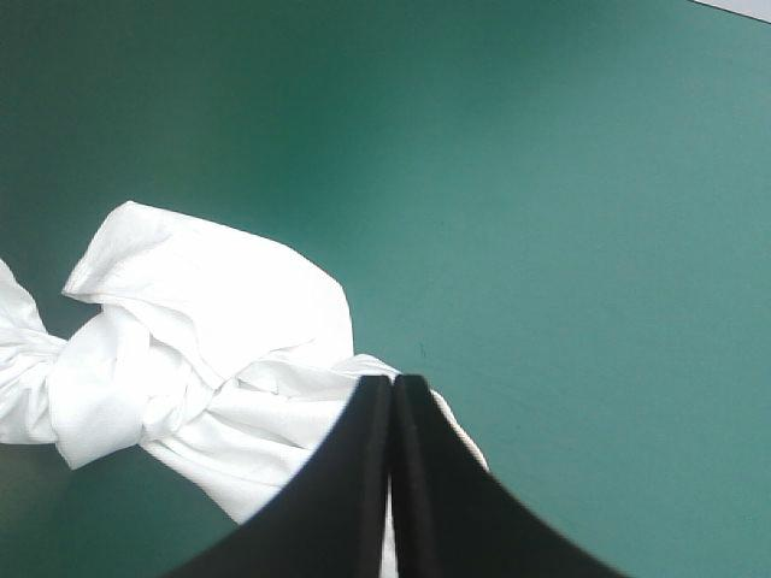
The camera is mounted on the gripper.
The approach depth from the fingertips to the twisted T-shirt seen at (x=194, y=361) is about 9.3 inches.
Seen from the wrist camera, the twisted T-shirt seen at (x=194, y=361) is offset from the fingertips by 4.9 inches left.
